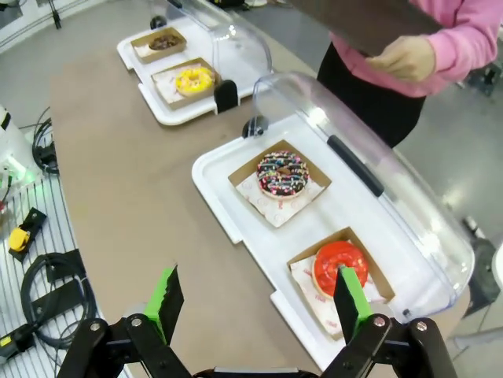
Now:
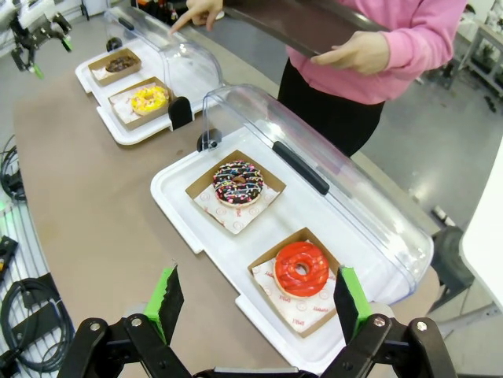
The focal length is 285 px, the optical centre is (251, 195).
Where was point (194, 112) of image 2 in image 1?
[240, 96]
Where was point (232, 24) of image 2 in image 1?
[277, 11]
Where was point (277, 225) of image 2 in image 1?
[318, 222]
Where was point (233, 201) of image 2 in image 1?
[277, 193]
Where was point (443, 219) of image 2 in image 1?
[474, 230]
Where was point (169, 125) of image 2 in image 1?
[214, 108]
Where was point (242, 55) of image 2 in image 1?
[285, 43]
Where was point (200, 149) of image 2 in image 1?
[245, 135]
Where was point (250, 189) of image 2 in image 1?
[295, 182]
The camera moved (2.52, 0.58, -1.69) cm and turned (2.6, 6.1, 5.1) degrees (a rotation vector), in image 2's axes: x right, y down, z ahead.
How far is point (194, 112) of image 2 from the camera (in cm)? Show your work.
In image 1: (240, 96)
Lens distortion: small
Corrected for the turn = (240, 96) rotated by (-2.6, -6.1, -5.1) degrees = (202, 112)
Shift in x = 202 - 194 = 8 px, too small to triangulate
Depth by eye ≈ 63.6 cm
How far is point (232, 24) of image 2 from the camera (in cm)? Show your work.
In image 1: (277, 11)
Lens distortion: too large to triangulate
Depth by eye ≈ 272.0 cm
